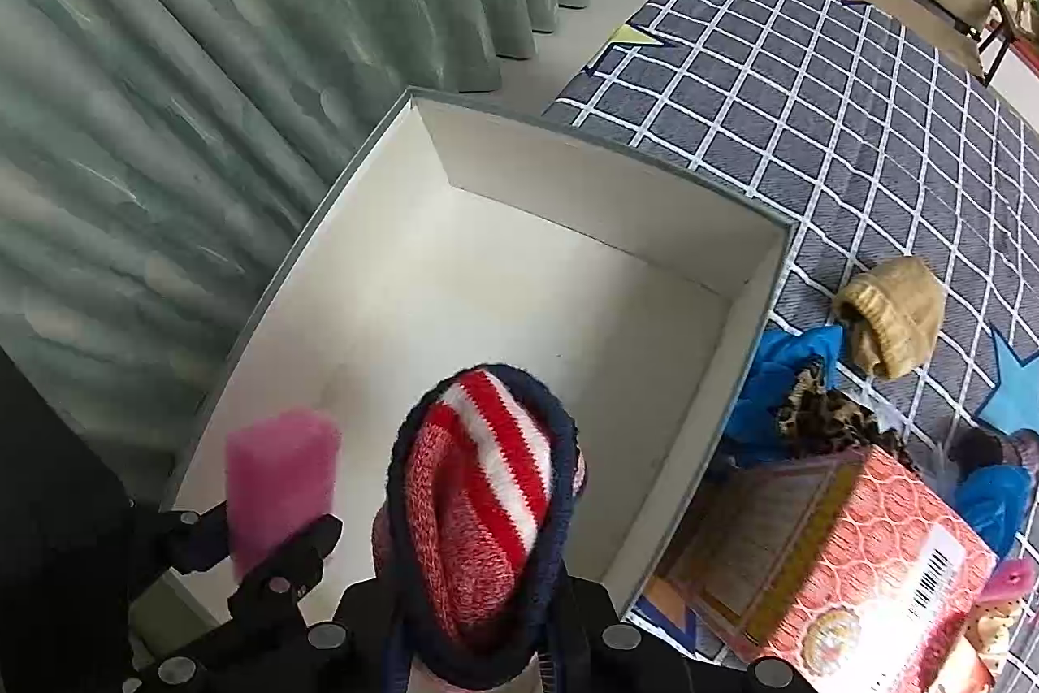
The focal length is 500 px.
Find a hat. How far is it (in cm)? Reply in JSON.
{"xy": [482, 500], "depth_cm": 9.0}
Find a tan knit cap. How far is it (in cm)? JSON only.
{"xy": [889, 317], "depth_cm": 21.3}
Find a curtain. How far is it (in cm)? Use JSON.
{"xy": [149, 101], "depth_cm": 44.2}
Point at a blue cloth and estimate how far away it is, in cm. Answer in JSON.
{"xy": [791, 378], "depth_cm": 21.1}
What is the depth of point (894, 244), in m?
0.247
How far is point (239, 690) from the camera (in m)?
0.067
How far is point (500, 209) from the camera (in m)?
0.300
